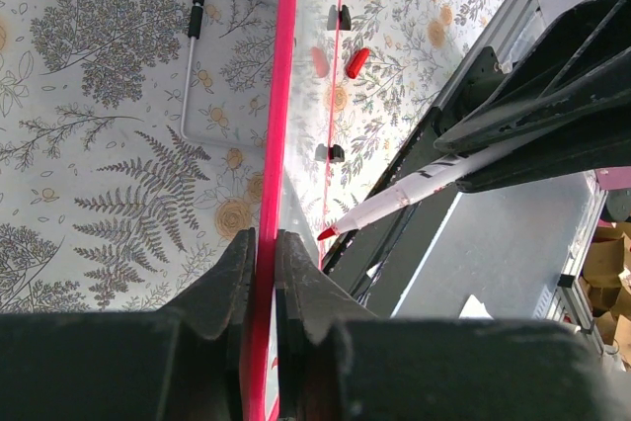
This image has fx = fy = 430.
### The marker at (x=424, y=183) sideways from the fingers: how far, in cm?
5.5 cm right

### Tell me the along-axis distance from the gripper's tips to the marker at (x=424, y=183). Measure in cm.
1.8 cm

